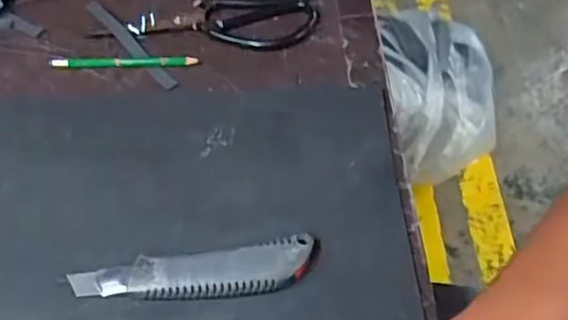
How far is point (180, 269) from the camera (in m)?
0.431
